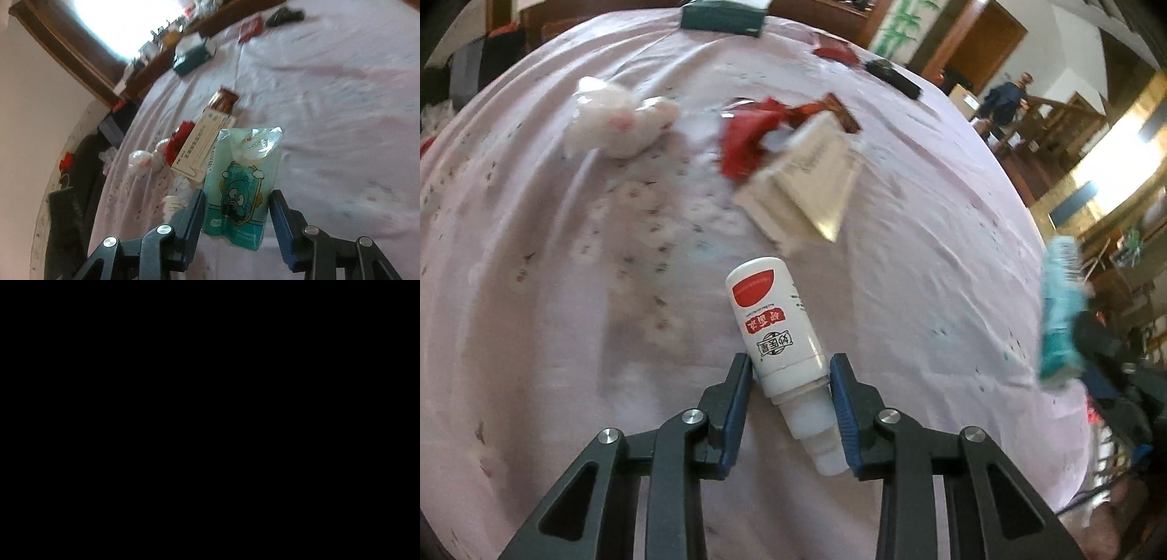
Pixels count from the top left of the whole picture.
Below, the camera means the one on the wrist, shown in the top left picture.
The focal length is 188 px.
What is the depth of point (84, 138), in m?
1.164
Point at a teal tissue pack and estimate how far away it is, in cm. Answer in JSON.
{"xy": [242, 190], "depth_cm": 11.2}
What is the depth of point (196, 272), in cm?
17.3
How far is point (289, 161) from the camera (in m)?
0.190
